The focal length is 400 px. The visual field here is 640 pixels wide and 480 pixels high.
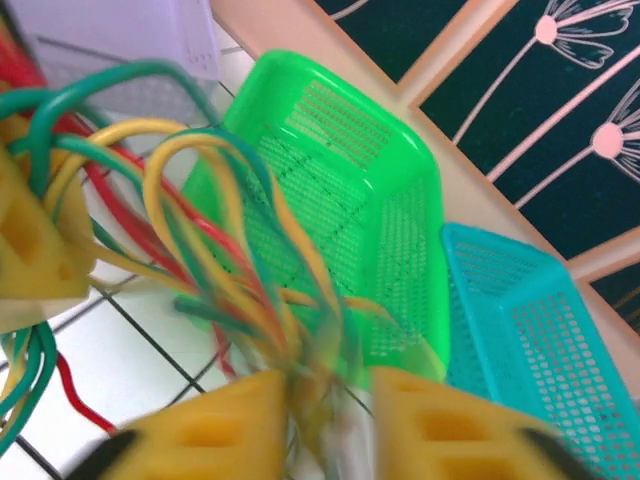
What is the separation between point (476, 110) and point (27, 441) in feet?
1.860

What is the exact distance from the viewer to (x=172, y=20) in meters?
0.539

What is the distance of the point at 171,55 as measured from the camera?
503 millimetres

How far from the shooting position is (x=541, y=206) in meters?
0.542

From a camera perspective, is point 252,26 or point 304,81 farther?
point 252,26

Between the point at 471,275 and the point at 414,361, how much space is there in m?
0.233

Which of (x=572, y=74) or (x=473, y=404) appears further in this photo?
(x=572, y=74)

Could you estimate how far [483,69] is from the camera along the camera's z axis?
1.617ft

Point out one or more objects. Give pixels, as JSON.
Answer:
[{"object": "cables", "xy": [214, 234]}]

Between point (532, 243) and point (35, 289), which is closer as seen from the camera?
point (35, 289)

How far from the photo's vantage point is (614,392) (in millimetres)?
479

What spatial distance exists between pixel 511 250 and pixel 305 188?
0.279m

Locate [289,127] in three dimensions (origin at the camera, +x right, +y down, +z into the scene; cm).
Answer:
(-4.1, -15.9, 53.7)

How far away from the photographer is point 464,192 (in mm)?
586

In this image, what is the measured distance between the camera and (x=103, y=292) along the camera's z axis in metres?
0.319

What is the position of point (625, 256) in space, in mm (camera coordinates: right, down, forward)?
(407, 16, 521)

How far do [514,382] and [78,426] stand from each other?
0.516 meters

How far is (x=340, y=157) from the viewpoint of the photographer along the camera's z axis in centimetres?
56.6
